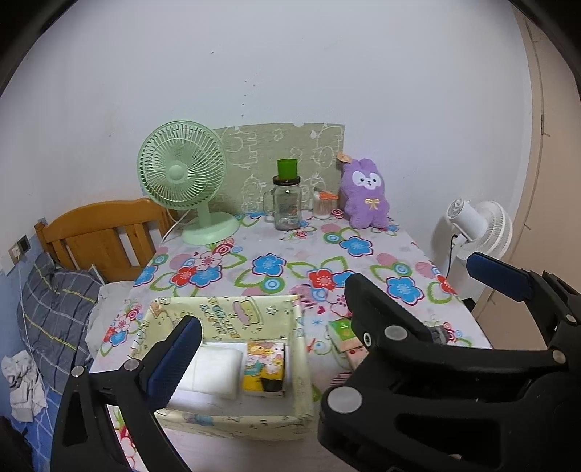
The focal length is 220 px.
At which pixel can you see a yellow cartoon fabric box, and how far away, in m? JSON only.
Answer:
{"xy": [226, 315], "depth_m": 0.272}

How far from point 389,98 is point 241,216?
2.039 ft

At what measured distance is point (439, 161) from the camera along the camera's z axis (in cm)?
65.2

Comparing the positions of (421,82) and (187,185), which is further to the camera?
(421,82)

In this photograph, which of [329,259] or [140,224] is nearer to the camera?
[329,259]

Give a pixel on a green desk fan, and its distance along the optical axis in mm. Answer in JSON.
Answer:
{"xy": [181, 174], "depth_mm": 412}

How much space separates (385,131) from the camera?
599mm

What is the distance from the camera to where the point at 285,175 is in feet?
1.774

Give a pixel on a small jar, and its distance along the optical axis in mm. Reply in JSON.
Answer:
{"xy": [322, 204], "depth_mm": 642}

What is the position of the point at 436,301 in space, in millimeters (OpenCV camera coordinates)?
(282, 94, 366)

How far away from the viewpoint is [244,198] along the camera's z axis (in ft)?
2.292

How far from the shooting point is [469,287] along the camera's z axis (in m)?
1.085

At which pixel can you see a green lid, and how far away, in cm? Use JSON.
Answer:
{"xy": [287, 169], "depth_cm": 53.2}

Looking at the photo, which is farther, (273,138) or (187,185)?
(273,138)

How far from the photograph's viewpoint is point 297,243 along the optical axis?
55.6 cm

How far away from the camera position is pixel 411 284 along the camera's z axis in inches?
16.22

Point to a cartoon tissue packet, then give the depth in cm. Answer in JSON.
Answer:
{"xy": [265, 367], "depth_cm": 24.9}

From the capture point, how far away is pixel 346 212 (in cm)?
63.0

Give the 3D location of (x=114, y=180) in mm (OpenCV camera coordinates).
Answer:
(-651, -268, 589)

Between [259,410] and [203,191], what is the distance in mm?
442

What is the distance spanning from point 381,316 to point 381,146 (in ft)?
2.353

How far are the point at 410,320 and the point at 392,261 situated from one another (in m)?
0.462

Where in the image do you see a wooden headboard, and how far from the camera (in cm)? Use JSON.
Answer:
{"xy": [106, 231], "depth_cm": 65.9}
